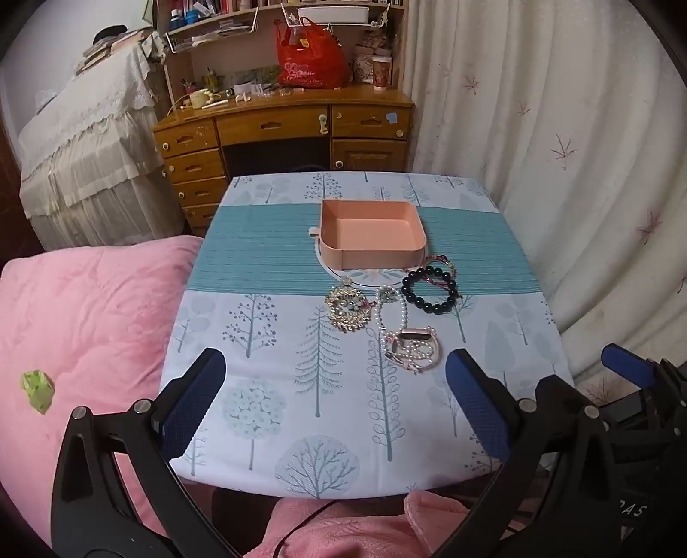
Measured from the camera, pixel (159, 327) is 0.540 m away.
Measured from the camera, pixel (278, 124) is 1.012 m away.
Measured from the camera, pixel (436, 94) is 0.759 m away.
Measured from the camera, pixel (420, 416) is 0.304 m away.
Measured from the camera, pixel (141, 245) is 0.700 m away.
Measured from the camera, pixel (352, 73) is 1.184 m away.
